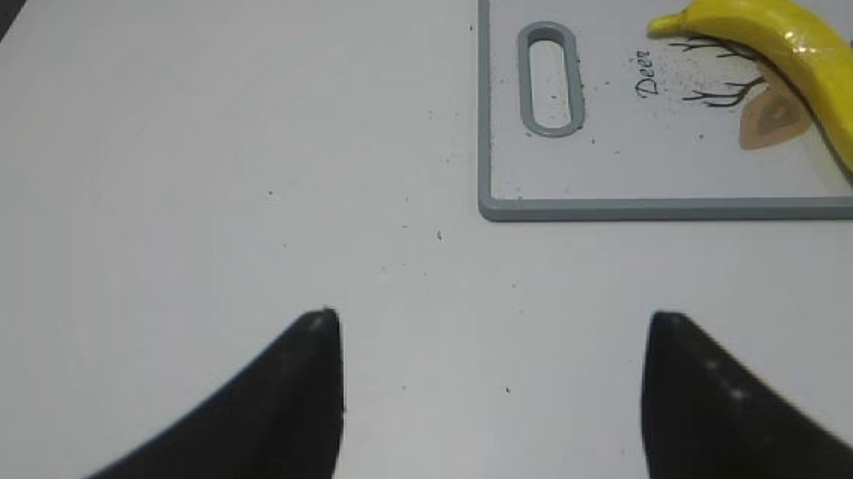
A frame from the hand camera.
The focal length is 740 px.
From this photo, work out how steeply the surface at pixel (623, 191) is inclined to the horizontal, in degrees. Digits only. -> 4
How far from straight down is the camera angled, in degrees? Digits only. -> 35
